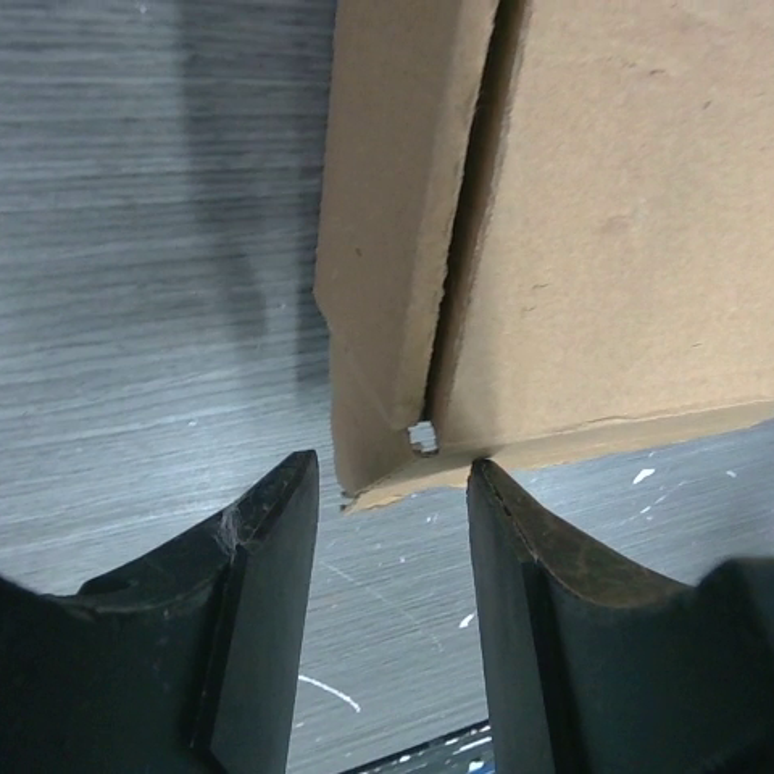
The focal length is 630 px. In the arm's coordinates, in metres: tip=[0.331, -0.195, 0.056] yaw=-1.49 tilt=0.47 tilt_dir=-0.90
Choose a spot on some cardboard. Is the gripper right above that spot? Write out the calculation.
Cardboard: pixel (615, 224)
Spot straight below the gripper: (386, 461)
Gap right in the picture: about 0.038 m
Gap up in the picture: about 0.058 m
Picture right, in the arm's axes = (cos(yaw), sin(yaw)) = (cos(-1.49), sin(-1.49)) = (0.081, -0.997)
Picture up, in the arm's axes = (-sin(yaw), cos(yaw)) = (0.997, 0.081)
Move = gap right * picture right + gap up * picture up = 0.038 * (0.081, -0.997) + 0.058 * (0.997, 0.081) = (0.061, -0.033) m
New position = tip + move = (0.331, -0.195) + (0.061, -0.033) = (0.392, -0.228) m
Length of the move = sqrt(0.061^2 + (-0.033)^2) = 0.069 m
Lined up (within 0.02 m)? 0.069 >= 0.02, so no
